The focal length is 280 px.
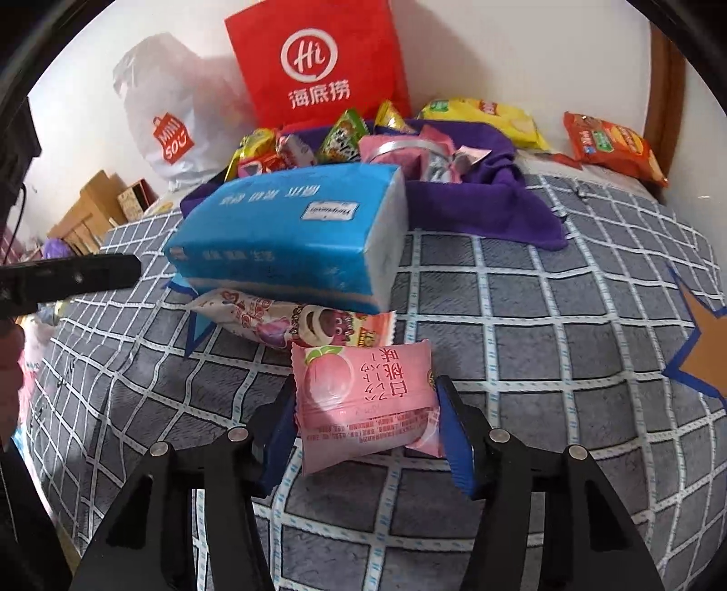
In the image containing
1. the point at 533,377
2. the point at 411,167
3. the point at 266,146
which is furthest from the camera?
the point at 266,146

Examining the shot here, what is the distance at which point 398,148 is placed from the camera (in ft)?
0.624

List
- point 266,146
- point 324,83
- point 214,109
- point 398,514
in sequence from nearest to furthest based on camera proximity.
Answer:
1. point 398,514
2. point 266,146
3. point 324,83
4. point 214,109

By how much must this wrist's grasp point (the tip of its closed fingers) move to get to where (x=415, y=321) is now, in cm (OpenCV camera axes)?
(2.4, -3.0, 2.2)

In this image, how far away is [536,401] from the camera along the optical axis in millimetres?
112

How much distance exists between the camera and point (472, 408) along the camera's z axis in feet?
0.291

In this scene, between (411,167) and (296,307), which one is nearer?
(296,307)

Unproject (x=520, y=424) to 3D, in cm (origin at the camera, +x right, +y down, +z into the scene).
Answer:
(6.9, 5.2, 10.7)

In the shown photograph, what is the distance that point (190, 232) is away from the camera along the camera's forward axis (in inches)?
5.98

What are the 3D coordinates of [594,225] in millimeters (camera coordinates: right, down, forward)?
(193, -73, 176)

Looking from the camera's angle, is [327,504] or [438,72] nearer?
[327,504]

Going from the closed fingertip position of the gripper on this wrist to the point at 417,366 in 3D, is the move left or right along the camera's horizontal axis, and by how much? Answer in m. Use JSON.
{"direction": "right", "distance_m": 0.018}

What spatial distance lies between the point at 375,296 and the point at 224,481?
0.347ft

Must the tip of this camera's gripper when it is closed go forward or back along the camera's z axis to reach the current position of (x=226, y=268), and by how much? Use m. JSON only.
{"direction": "forward", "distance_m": 0.021}

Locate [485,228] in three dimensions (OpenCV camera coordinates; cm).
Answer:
(8.2, -5.8, 18.2)

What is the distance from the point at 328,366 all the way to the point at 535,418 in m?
0.097

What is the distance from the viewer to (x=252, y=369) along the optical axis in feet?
0.484

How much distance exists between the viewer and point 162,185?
0.599 metres

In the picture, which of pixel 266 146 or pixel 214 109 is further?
pixel 214 109

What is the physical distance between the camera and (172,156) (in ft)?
1.150

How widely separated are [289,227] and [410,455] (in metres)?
0.120

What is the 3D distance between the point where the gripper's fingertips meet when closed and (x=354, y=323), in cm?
3.2

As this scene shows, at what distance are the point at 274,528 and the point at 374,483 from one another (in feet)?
0.157

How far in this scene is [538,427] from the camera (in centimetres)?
10.4

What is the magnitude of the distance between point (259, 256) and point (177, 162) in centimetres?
43.8

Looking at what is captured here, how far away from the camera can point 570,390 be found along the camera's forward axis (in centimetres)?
10.9

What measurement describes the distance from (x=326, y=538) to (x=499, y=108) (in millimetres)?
484
